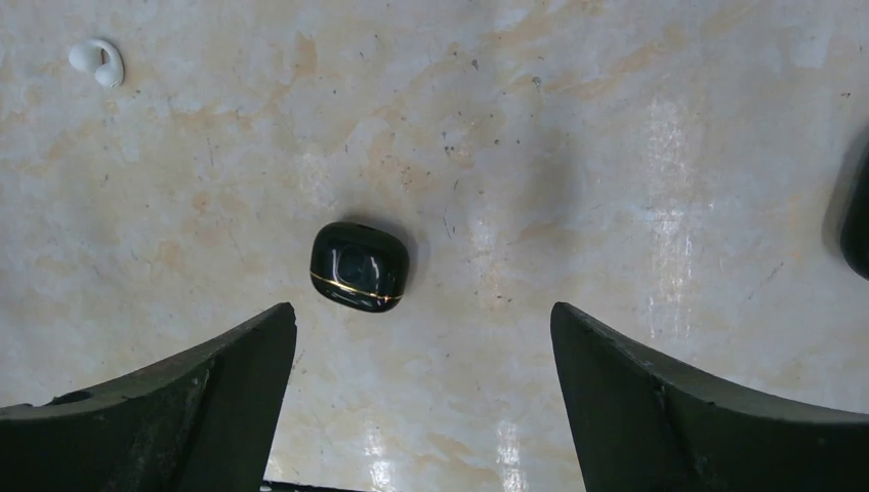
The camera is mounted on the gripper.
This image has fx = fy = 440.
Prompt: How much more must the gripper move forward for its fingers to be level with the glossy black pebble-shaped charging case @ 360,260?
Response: Along where the gripper points, the separation between its tips and the glossy black pebble-shaped charging case @ 360,260 is 62 millimeters.

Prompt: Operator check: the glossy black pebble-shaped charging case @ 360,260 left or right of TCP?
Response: Aligning the TCP with the glossy black pebble-shaped charging case @ 360,260 requires a shift to the left.

